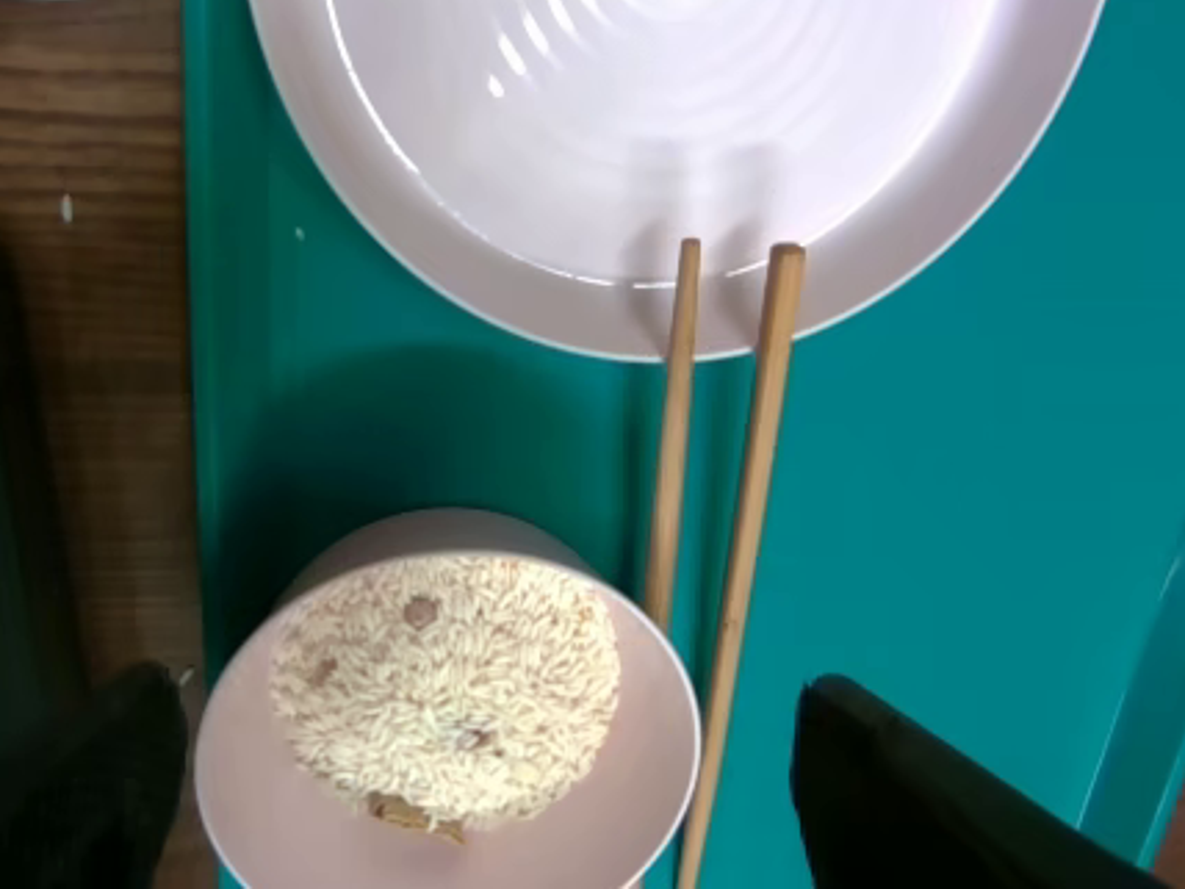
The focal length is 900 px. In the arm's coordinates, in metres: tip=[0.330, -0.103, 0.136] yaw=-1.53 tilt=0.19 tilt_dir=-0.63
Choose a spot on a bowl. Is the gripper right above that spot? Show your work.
Bowl: at (297, 843)
Going straight down, the gripper lands at: (423, 362)
Gap right in the image ≈ -0.036 m
Gap up in the image ≈ -0.121 m
Image right, in the arm's axes = (cos(yaw), sin(yaw)) = (cos(-1.53), sin(-1.53)) = (0.041, -0.999)
Image up, in the arm's axes = (-sin(yaw), cos(yaw)) = (0.999, 0.041)
Move = gap right × image right + gap up × image up = -0.036 × (0.041, -0.999) + (-0.121) × (0.999, 0.041) = (-0.122, 0.031) m
Goal = tip + move = (0.330, -0.103) + (-0.122, 0.031) = (0.208, -0.072) m
Distance to move = √((-0.122)² + 0.031²) = 0.126 m
Lined up (within 0.02 m)? 0.126 ≥ 0.02, so no
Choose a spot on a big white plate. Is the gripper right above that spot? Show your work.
Big white plate: at (604, 73)
Going straight down, the gripper lands at: (423, 362)
Gap right in the image ≈ 0.042 m
Gap up in the image ≈ 0.069 m
Image right, in the arm's axes = (cos(yaw), sin(yaw)) = (cos(-1.53), sin(-1.53)) = (0.041, -0.999)
Image up, in the arm's axes = (-sin(yaw), cos(yaw)) = (0.999, 0.041)
Move = gap right × image right + gap up × image up = 0.042 × (0.041, -0.999) + 0.069 × (0.999, 0.041) = (0.071, -0.039) m
Goal = tip + move = (0.330, -0.103) + (0.071, -0.039) = (0.401, -0.142) m
Distance to move = √(0.071² + (-0.039)²) = 0.081 m
Lined up (within 0.02 m)? 0.081 ≥ 0.02, so no
